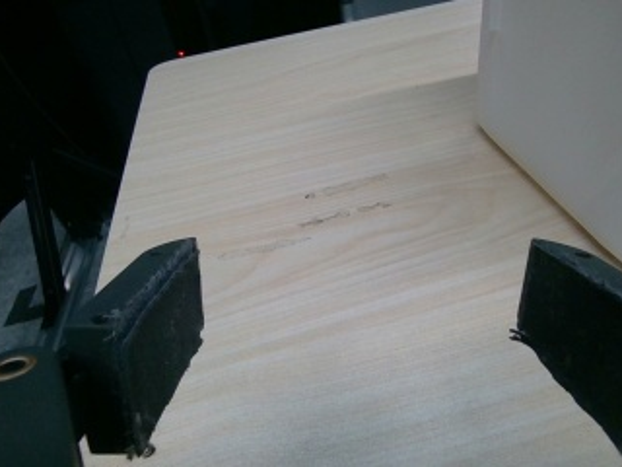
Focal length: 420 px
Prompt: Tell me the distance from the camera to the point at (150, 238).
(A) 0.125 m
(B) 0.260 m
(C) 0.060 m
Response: B

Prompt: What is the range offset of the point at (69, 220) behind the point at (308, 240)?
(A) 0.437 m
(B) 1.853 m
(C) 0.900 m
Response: C

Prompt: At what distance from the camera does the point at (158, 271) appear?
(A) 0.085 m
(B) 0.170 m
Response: A

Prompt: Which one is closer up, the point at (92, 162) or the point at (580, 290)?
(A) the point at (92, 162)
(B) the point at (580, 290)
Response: B

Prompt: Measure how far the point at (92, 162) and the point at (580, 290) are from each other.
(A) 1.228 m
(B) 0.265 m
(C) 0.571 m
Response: A

